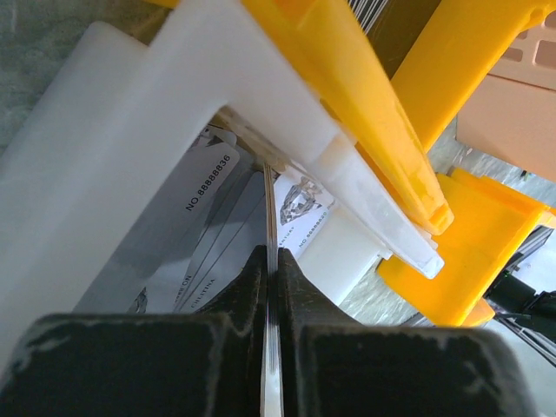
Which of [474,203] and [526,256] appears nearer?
[474,203]

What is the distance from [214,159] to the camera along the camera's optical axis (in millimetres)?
131

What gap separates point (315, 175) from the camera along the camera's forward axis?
0.067m

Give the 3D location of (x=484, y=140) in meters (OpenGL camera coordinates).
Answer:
(0.151, 0.051, -0.246)

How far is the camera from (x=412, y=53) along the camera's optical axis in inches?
6.69

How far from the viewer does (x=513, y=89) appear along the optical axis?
198mm

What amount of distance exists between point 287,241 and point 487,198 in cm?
16.2

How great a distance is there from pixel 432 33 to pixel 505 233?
0.479ft

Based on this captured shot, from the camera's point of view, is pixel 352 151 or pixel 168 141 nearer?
pixel 168 141

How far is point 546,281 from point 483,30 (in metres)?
0.943

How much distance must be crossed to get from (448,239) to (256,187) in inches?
7.07

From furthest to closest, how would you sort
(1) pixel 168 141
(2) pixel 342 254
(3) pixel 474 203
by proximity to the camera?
(3) pixel 474 203
(2) pixel 342 254
(1) pixel 168 141

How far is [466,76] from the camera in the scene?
0.153 metres

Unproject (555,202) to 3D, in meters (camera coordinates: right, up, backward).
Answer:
(0.539, 0.015, -0.651)

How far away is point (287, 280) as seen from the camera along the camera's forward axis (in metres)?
0.105

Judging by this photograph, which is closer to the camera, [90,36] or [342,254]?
[90,36]

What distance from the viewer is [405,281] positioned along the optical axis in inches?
11.19

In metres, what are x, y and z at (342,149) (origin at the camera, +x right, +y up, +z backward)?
(0.013, 0.012, -0.067)

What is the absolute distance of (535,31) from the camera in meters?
0.169

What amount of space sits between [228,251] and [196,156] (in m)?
0.054

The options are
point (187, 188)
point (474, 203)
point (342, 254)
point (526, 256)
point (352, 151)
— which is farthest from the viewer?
point (526, 256)

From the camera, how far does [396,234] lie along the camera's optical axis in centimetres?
10.1

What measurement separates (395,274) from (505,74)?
0.168 m
